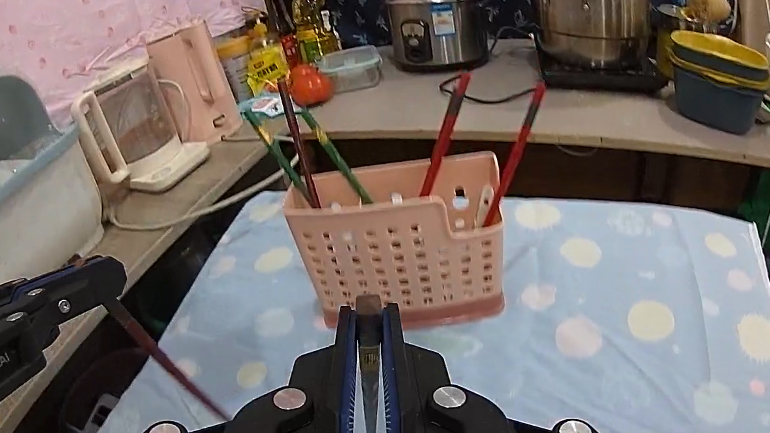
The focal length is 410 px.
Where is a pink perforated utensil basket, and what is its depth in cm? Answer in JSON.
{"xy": [413, 250], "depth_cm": 33.6}
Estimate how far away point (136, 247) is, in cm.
50.1
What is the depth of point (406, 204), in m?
0.310
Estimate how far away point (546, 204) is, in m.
0.498
